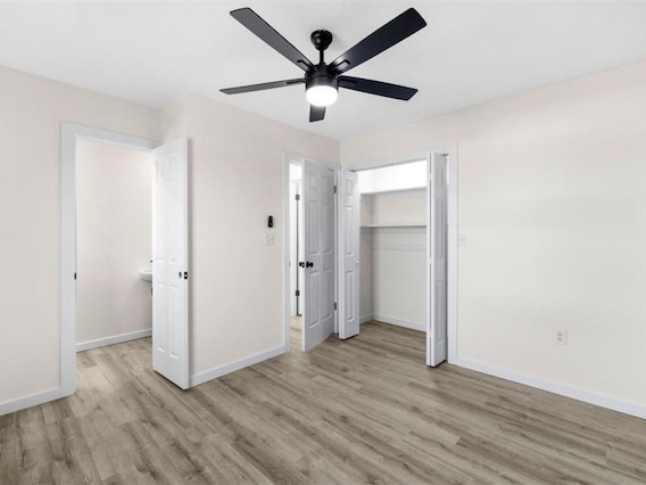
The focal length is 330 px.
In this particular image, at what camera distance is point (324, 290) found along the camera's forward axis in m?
4.04

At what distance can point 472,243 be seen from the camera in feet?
10.6

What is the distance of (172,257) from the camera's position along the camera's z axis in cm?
294

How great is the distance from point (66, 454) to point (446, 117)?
403 cm

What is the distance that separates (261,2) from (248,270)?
2244mm

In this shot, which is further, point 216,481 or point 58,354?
point 58,354

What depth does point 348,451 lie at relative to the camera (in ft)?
6.61

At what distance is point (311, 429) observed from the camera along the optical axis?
7.33ft

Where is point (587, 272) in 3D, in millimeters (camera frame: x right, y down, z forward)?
(2065, 237, 2626)

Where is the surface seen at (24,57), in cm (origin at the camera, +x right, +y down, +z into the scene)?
(-208, -128, 226)

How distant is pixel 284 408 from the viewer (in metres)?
2.51

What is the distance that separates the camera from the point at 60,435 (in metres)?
2.13

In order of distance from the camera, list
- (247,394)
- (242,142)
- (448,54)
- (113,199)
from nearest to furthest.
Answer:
(448,54) < (247,394) < (242,142) < (113,199)

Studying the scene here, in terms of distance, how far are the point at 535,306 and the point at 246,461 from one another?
2558 millimetres

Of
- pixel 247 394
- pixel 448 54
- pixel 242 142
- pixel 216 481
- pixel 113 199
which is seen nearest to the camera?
pixel 216 481

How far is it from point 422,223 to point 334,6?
293 cm

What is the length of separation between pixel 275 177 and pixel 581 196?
273 cm

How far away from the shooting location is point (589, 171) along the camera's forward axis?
8.58ft

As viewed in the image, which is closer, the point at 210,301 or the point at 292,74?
the point at 292,74

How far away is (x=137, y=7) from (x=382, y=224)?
11.8 feet

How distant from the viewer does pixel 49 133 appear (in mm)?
2561

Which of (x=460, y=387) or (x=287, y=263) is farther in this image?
(x=287, y=263)

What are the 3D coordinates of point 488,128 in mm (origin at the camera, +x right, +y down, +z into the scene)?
(1537, -1063, 3109)
